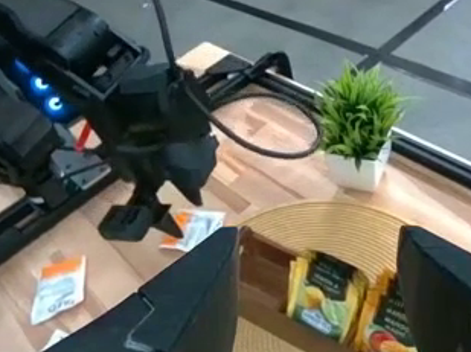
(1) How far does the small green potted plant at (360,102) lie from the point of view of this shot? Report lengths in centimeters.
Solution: about 56.0 centimeters
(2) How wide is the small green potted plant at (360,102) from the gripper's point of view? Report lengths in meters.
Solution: about 0.080 meters
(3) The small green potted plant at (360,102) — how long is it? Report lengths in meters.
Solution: about 0.149 meters
